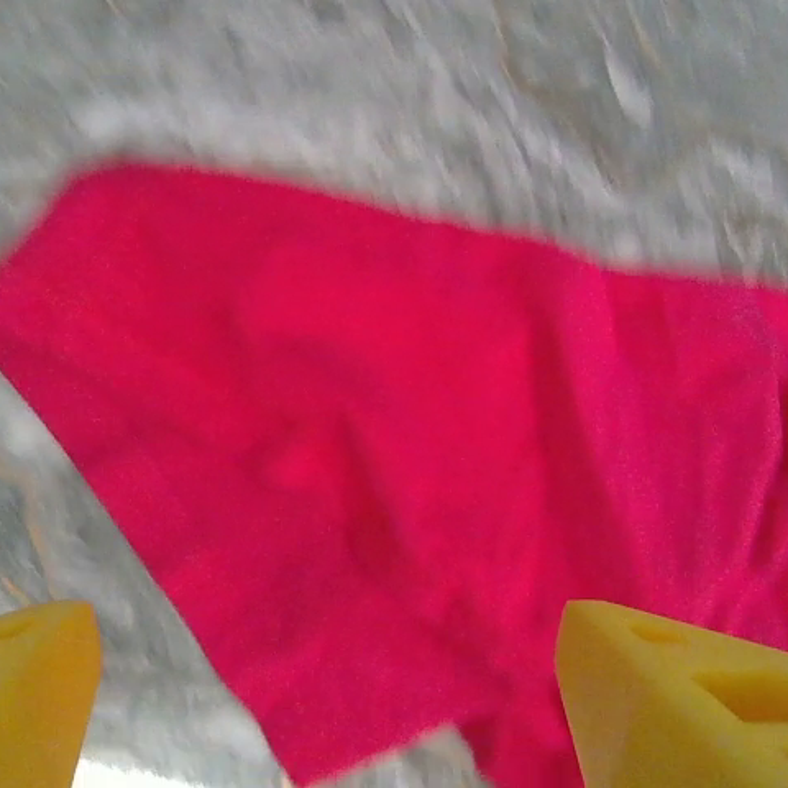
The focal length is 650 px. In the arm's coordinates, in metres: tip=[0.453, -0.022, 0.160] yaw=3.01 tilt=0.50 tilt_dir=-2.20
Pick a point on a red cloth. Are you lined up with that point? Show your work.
Red cloth: pixel (373, 434)
Going straight down, the gripper lands at: (229, 493)
Gap right in the picture ≈ 0.048 m
Gap up in the picture ≈ 0.020 m
Picture right, in the arm's axes = (cos(yaw), sin(yaw)) = (cos(3.01), sin(3.01)) = (-0.991, 0.131)
Picture up, in the arm's axes = (-sin(yaw), cos(yaw)) = (-0.131, -0.991)
Move = gap right · picture right + gap up · picture up = 0.048 · (-0.991, 0.131) + 0.020 · (-0.131, -0.991) = (-0.050, -0.014) m
Goal = tip + move = (0.453, -0.022) + (-0.050, -0.014) = (0.403, -0.036) m
Length of the move = √((-0.050)² + (-0.014)²) = 0.052 m
Lined up (within 0.02 m)? 0.052 ≥ 0.02, so no
